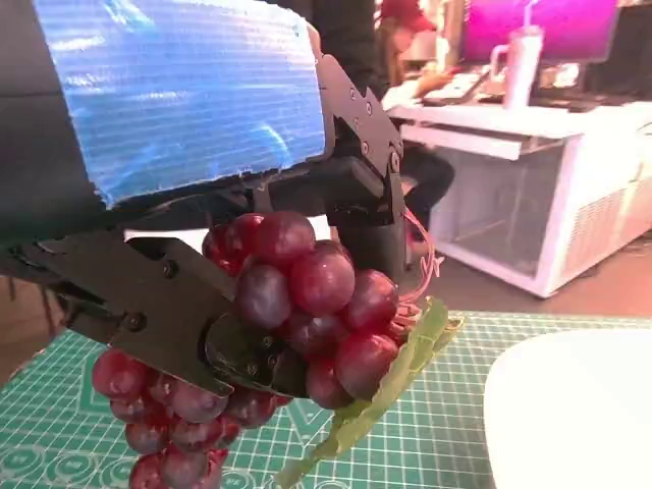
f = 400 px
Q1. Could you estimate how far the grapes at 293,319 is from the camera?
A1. 11cm

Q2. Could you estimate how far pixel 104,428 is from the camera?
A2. 25cm

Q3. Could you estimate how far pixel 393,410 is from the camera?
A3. 27cm

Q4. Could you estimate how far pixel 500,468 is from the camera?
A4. 16cm

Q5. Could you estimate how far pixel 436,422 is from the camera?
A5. 26cm

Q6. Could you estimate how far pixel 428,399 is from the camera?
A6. 27cm

